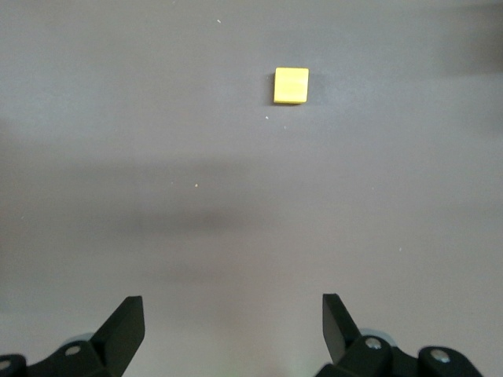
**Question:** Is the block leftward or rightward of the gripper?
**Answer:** right

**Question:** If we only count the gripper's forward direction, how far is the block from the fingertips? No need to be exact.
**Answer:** 322 mm

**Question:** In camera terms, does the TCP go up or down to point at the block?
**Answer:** up

